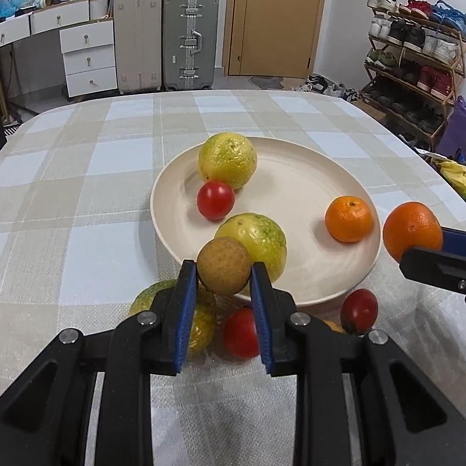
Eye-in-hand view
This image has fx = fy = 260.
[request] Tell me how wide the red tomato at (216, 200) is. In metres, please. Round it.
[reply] 0.04
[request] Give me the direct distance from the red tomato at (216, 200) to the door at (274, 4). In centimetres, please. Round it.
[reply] 328
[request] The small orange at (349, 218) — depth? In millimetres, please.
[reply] 234
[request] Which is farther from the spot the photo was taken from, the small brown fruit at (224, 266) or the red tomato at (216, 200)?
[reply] red tomato
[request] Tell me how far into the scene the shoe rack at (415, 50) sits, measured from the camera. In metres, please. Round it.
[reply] 1.24
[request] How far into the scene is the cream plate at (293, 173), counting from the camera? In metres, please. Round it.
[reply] 0.33
